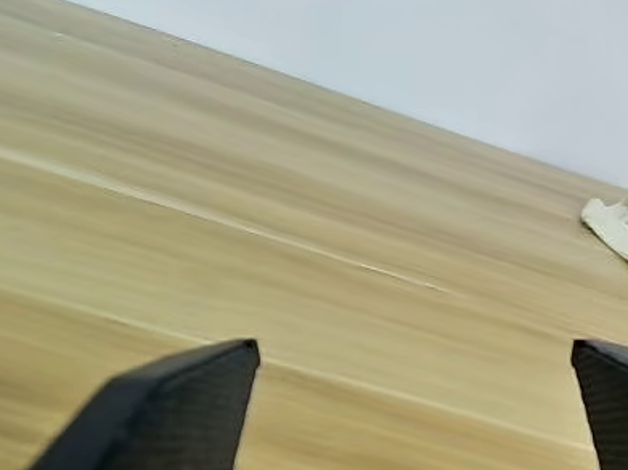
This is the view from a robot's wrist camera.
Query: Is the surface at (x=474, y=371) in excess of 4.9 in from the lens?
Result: Yes
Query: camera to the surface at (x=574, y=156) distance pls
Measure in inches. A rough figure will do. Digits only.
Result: 26
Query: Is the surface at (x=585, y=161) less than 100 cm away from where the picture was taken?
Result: Yes
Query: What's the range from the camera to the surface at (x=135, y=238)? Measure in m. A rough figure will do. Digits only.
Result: 0.31
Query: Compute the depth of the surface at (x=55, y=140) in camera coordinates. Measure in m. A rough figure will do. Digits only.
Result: 0.39
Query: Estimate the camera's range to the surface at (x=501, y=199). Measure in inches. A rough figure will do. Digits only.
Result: 21
